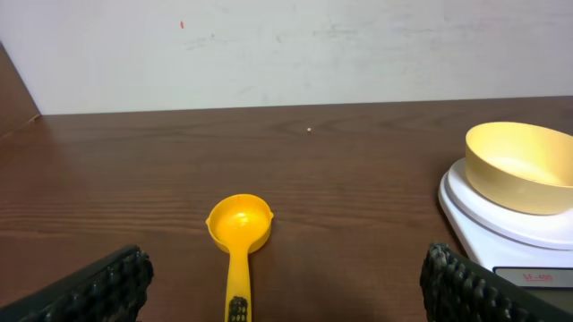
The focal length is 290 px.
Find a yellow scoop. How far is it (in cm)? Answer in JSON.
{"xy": [239, 218], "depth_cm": 31.9}
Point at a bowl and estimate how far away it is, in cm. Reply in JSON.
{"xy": [517, 152], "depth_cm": 33.1}
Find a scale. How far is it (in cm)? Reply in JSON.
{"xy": [517, 242], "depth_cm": 26.6}
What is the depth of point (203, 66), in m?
0.571
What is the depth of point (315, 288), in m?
0.260
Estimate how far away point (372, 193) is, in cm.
36.5
